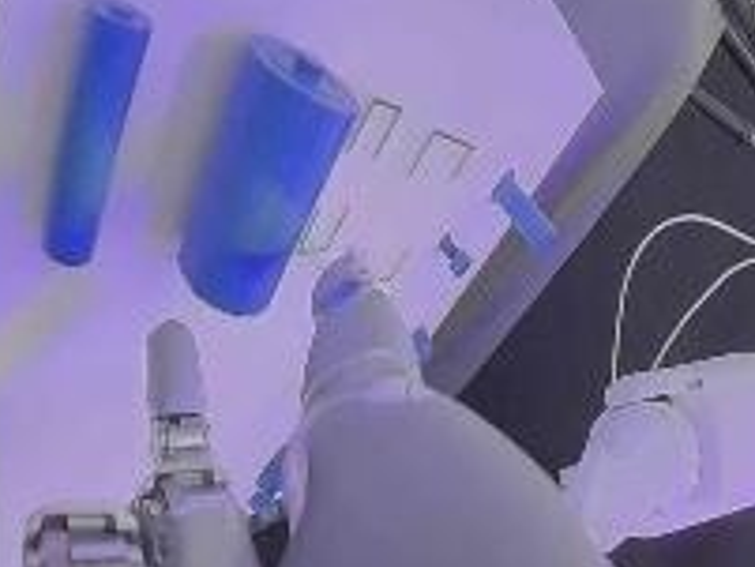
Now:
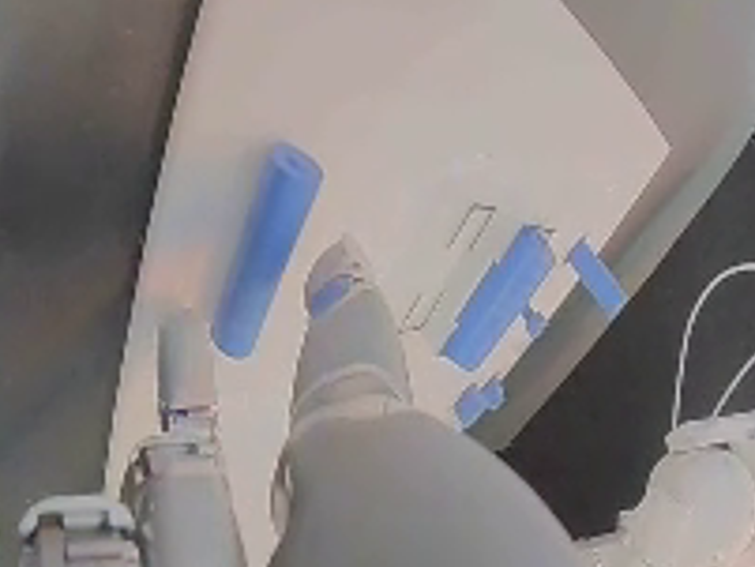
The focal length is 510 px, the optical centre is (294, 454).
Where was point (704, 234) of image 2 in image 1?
[641, 191]
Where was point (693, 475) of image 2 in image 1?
[633, 428]
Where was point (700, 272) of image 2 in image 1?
[638, 225]
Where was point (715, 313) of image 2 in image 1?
[653, 264]
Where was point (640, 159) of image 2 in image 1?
[574, 99]
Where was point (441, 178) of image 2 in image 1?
[343, 76]
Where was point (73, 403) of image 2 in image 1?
out of view
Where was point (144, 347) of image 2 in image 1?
[1, 261]
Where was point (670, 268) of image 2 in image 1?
[606, 223]
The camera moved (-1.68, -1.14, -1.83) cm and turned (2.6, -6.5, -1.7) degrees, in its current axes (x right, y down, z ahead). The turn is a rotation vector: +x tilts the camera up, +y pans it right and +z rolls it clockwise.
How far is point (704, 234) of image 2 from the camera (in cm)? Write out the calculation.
In image 1: (641, 191)
Lens distortion: too large to triangulate
Depth ≈ 58.1 cm
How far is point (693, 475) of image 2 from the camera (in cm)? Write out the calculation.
In image 1: (633, 428)
Lens distortion: too large to triangulate
Depth ≈ 35.1 cm
